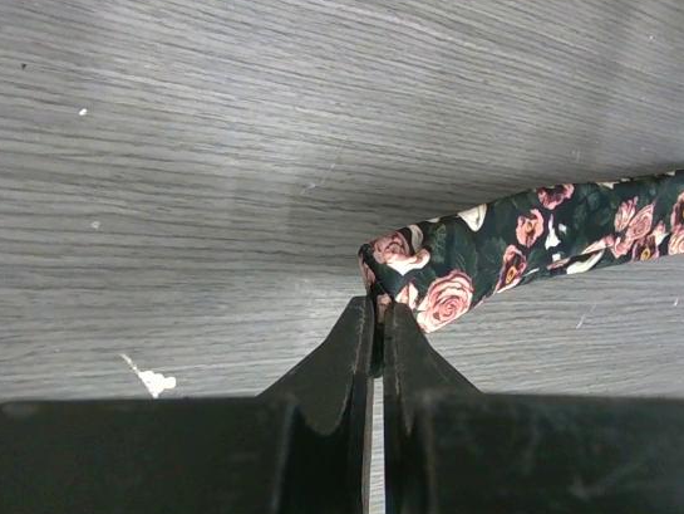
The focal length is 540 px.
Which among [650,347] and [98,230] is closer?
[98,230]

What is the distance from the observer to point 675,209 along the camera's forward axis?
0.790 feet

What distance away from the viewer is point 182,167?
16.0cm

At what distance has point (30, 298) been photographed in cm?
15.3

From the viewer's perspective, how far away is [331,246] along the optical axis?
18.7 centimetres

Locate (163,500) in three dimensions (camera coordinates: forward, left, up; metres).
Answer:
(0.032, 0.010, -0.014)

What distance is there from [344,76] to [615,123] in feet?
0.437

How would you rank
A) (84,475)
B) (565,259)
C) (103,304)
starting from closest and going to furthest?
(84,475) → (103,304) → (565,259)

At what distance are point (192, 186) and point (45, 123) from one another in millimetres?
40

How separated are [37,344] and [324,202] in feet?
0.304

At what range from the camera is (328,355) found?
4.07 inches

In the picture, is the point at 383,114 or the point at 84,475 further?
the point at 383,114

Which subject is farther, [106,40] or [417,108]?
[417,108]

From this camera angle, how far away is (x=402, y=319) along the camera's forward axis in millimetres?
125

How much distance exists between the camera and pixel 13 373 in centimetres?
15.7

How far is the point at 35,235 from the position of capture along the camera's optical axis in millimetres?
149

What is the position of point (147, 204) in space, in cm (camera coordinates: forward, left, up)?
(15.8, 5.5, 1.5)

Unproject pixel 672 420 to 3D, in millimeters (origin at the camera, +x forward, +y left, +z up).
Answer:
(32, -20, -10)

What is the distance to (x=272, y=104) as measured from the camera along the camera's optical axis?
16.5cm

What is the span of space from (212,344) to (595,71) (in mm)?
185

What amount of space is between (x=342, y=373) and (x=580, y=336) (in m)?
0.205

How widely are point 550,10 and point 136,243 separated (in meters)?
0.169

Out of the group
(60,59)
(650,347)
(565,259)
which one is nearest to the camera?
(60,59)
